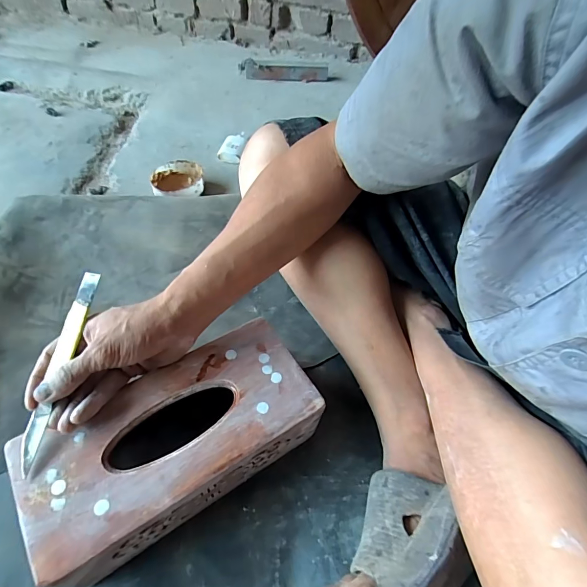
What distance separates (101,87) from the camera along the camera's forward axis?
943 millimetres

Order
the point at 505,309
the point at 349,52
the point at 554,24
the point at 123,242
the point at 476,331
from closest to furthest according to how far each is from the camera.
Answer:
the point at 554,24 < the point at 505,309 < the point at 476,331 < the point at 123,242 < the point at 349,52

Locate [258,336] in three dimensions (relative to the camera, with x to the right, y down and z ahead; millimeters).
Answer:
(-38, 47, 395)

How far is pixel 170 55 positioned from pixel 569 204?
1.157m

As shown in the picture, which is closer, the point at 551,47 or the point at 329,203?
the point at 551,47

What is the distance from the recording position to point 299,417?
1.137ft

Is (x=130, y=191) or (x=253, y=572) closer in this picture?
(x=253, y=572)

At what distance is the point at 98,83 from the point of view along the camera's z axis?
0.946 meters

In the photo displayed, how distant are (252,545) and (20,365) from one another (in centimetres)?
35.2

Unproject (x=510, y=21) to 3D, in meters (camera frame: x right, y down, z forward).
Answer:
(0.107, -0.135, 0.186)

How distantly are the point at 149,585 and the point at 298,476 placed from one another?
16.8cm

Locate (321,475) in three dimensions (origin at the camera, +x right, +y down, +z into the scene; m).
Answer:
(0.031, 0.199, 0.398)

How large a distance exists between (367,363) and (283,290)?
18.9cm

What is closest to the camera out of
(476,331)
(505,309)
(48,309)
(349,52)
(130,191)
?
(505,309)

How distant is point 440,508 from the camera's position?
1.042 feet

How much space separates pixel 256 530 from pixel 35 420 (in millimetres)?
231

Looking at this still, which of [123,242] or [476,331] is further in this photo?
[123,242]

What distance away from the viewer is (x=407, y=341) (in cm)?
42.5

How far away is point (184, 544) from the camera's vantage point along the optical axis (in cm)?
35.3

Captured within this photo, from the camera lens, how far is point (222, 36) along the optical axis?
43.40 inches

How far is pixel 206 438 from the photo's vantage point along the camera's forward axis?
0.328m

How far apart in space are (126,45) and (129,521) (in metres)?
1.278

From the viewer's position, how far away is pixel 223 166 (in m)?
0.756
